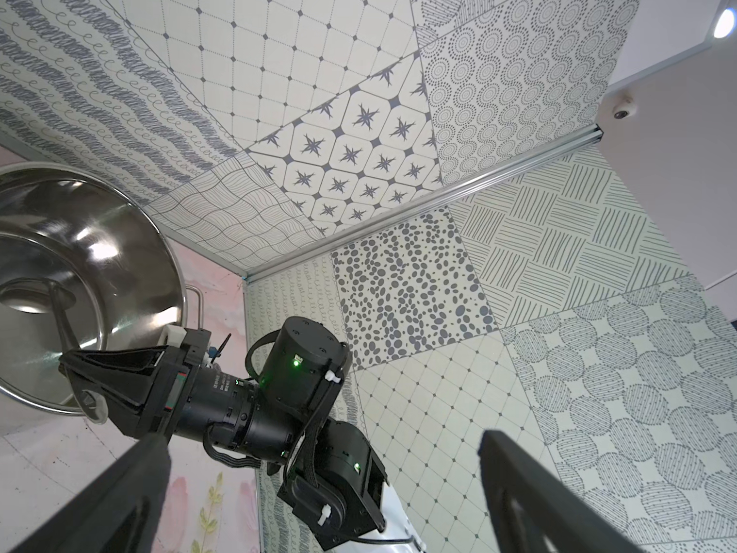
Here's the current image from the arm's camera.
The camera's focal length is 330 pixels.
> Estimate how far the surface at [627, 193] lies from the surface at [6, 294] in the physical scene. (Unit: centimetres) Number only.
109.2
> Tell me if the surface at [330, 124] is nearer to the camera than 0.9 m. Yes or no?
yes
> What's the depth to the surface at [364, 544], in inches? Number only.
11.0
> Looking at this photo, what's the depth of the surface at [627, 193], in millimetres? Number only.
759
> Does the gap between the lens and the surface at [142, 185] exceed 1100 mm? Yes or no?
no
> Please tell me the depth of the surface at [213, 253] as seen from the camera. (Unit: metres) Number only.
0.838
